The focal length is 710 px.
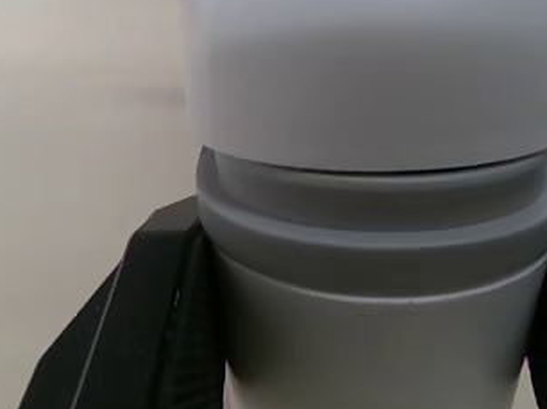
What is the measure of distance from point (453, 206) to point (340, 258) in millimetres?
12

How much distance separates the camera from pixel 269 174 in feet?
0.22

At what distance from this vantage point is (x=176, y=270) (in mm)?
73

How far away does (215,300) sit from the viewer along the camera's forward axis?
0.08 metres

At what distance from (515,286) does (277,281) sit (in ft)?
0.08

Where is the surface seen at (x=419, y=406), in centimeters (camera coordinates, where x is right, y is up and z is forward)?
(1.6, -2.2, 7.8)

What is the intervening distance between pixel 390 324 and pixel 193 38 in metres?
0.03

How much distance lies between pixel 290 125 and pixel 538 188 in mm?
26

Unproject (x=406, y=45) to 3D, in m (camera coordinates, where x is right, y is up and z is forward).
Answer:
(0.012, 0.014, 0.060)

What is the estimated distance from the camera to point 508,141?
0.211 feet

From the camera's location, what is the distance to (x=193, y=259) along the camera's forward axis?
2.95 inches

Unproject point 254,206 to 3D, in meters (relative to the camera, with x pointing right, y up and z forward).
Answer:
(-0.002, 0.000, 0.071)

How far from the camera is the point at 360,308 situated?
0.228 ft

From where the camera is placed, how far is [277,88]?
2.49 inches

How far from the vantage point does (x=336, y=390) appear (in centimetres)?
7.8

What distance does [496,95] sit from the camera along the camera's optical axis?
0.205ft
